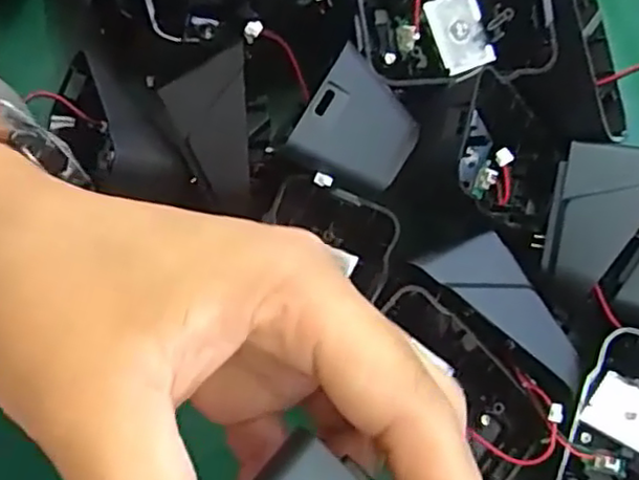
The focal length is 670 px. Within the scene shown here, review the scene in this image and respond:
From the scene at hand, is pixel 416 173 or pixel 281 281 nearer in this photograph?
pixel 281 281

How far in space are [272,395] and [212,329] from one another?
0.04 metres

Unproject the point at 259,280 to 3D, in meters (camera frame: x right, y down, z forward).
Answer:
(-0.012, 0.008, 0.128)

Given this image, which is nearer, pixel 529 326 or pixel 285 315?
pixel 285 315

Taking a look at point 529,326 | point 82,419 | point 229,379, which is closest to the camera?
point 82,419

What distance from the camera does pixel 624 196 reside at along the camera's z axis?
0.783ft

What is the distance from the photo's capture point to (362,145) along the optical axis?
0.23 m

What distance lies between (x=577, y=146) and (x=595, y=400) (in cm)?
9.1

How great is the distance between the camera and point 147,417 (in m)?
0.12

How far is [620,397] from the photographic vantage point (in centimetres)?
23.2

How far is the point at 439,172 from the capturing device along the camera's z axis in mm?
233

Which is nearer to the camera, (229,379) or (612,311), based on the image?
(229,379)

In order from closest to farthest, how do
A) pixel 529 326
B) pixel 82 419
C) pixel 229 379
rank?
pixel 82 419 → pixel 229 379 → pixel 529 326

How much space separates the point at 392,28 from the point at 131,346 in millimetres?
176

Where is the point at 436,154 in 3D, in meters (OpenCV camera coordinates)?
(0.038, -0.028, 0.230)

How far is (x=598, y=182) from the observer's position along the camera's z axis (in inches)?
9.65

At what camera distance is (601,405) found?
232 mm

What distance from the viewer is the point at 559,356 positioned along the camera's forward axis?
8.54 inches

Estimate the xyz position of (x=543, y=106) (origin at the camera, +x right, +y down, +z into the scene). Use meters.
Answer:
(0.082, -0.049, 0.261)

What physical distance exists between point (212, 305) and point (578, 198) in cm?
16.3

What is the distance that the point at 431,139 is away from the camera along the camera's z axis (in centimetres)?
23.1

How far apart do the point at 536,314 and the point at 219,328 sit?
134 millimetres

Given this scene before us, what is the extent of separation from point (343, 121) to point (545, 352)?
0.320 feet
